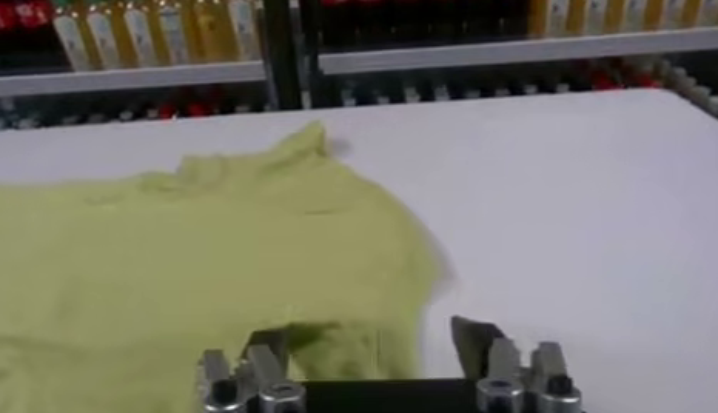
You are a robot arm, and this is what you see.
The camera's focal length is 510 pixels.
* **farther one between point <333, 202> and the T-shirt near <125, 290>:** Point <333, 202>.
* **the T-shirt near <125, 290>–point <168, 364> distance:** 8.4 cm.
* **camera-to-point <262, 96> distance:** 128.8 cm.
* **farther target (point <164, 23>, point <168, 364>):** Point <164, 23>.
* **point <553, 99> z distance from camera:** 56.0 cm.
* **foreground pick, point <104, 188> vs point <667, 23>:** Point <104, 188>.
